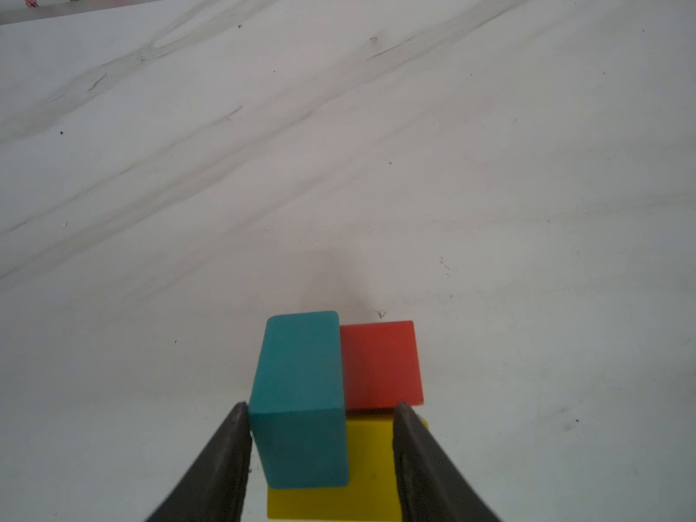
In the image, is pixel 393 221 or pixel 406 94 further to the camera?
pixel 406 94

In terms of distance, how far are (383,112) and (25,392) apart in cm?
29.8

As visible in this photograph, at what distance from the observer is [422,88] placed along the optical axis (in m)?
0.222

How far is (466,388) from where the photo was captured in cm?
17.2

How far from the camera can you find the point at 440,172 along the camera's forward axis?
0.672 feet

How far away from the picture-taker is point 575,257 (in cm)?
19.0

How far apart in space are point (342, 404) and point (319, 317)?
3.8 centimetres

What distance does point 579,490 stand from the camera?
16.1 centimetres

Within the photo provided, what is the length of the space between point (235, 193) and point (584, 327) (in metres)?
0.230

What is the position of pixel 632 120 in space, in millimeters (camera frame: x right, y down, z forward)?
(189, -88, 212)

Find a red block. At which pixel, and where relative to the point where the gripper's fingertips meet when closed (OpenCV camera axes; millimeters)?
(381, 366), offset (22, -10, 23)

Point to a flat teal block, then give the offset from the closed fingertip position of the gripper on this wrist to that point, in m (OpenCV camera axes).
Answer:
[297,375], offset (-0.008, -0.012, 0.005)

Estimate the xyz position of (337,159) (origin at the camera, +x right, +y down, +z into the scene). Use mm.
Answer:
(-9, -68, 209)

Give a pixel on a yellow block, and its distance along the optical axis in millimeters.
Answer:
(364, 451), 111 millimeters

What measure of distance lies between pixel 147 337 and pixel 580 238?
0.911ft

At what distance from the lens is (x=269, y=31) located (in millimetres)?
240

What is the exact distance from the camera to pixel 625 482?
162mm

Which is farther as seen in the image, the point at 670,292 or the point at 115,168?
the point at 115,168

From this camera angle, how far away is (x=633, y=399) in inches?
6.73

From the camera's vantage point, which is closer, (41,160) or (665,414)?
(665,414)
